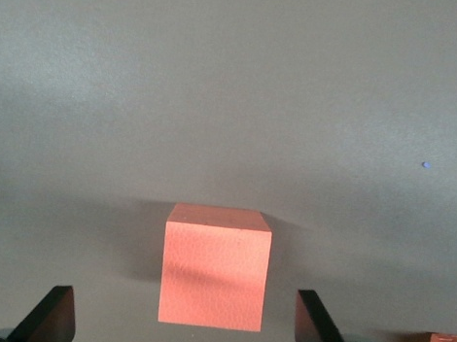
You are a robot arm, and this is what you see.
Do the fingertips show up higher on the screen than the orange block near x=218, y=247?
No
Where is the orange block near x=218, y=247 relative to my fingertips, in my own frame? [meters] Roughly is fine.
Right 0.02m, then up 0.01m, then forward 0.05m
